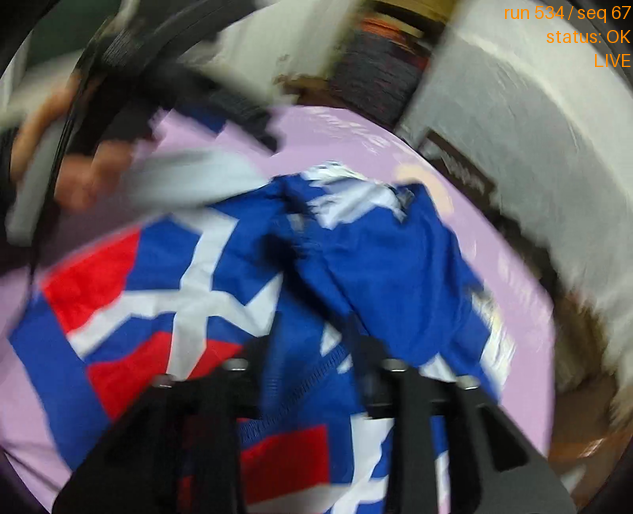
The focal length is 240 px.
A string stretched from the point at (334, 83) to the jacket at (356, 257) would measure 1567 millimeters.
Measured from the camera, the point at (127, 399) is 79 millimeters away.
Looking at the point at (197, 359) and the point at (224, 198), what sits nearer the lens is the point at (197, 359).
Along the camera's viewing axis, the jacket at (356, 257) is 199 millimeters out.
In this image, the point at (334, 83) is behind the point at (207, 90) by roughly 1167 millimeters.
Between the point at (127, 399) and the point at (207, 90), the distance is 173 millimeters.
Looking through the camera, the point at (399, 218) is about 240 millimeters away.
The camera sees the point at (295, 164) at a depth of 319 millimeters.
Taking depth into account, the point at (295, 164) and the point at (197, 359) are 282 millimeters apart.
